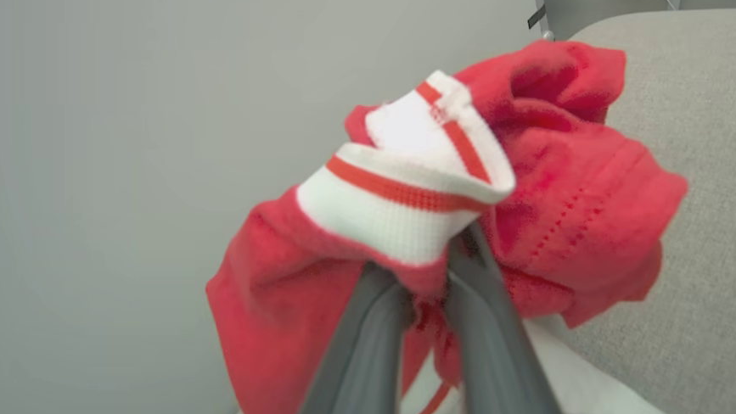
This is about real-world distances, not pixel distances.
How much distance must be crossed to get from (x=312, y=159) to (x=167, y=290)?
22.6cm

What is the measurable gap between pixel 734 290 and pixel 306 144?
1.468 feet

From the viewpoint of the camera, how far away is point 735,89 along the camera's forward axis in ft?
1.234

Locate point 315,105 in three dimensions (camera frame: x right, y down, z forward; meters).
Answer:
(-0.065, -0.127, 0.521)

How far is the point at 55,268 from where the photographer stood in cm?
43.1

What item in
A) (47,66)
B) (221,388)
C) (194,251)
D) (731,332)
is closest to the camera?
(731,332)

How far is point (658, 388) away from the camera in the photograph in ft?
0.752

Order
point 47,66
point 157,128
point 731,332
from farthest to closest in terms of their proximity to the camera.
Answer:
1. point 157,128
2. point 47,66
3. point 731,332

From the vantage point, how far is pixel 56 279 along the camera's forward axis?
1.429 feet

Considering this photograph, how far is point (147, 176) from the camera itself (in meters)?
0.446

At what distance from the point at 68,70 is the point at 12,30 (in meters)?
0.047

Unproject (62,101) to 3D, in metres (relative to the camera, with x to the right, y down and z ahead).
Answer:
(-0.270, -0.094, 0.383)

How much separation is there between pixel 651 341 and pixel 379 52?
0.448 metres

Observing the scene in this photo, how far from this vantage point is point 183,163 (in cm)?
46.0

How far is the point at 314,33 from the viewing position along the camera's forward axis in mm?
486

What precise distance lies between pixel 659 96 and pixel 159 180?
543 mm

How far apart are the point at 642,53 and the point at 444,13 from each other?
0.897 feet

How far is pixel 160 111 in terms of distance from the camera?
429 millimetres

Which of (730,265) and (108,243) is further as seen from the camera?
(108,243)

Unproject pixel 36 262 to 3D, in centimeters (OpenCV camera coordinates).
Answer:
(-31.3, 5.2, 42.0)

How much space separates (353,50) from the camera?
0.522m

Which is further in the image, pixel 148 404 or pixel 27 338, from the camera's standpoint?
pixel 148 404

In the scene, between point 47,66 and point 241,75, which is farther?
point 241,75
